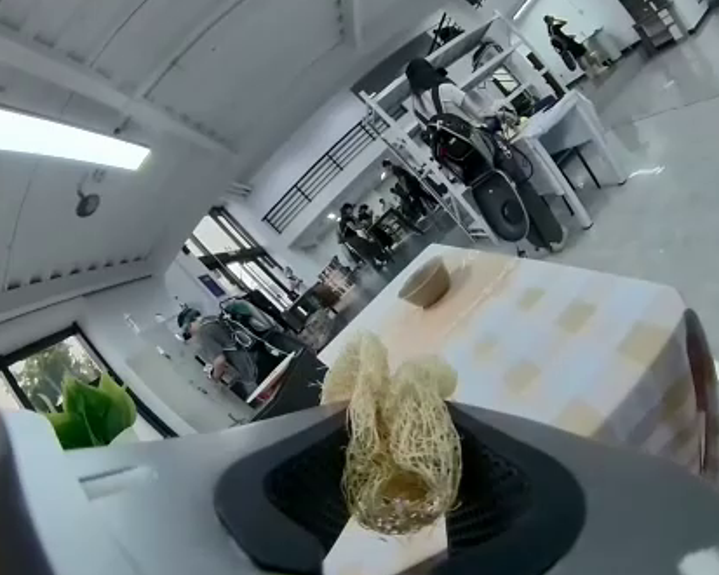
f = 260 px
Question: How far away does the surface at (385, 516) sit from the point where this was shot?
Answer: 2.8 inches

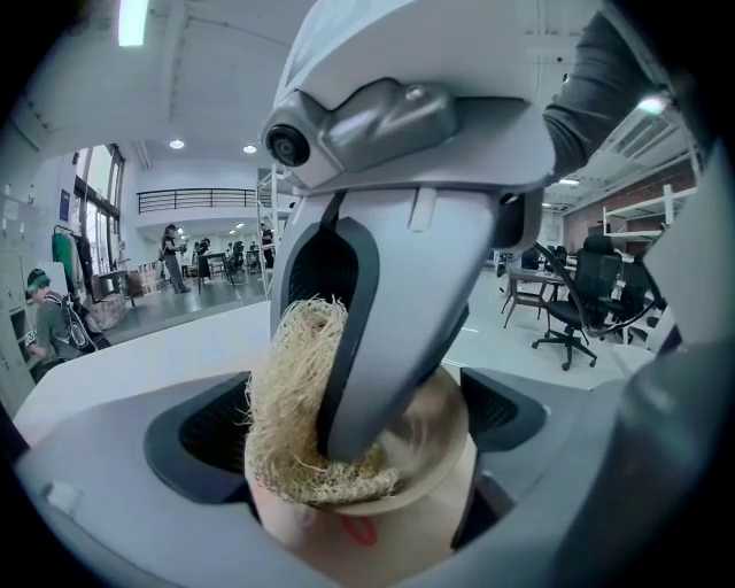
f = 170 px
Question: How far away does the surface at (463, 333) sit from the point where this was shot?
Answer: 69.3 inches

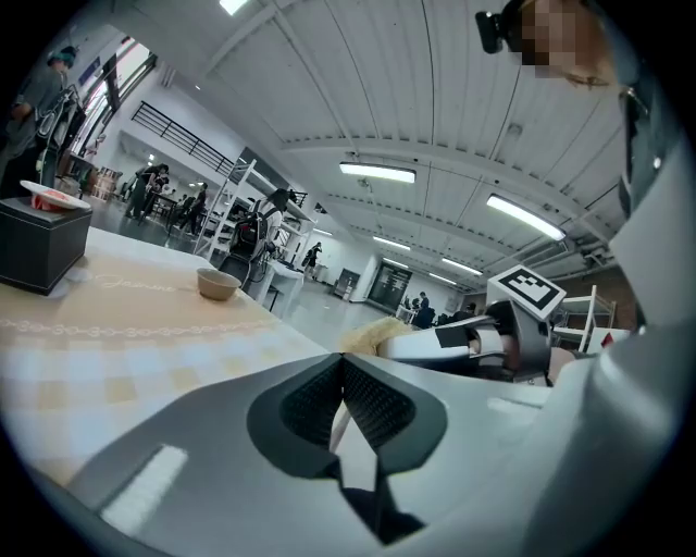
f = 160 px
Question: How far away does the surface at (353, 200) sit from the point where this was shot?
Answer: 154.2 inches

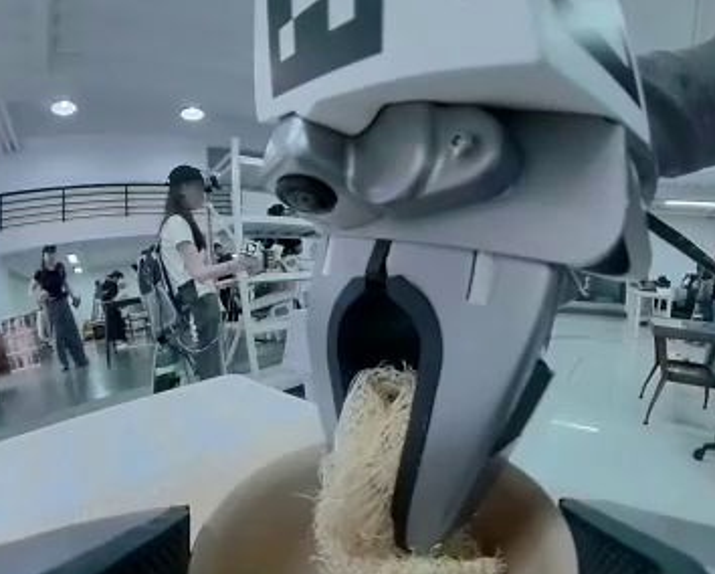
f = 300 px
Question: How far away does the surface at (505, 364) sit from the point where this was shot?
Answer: 3.0 inches

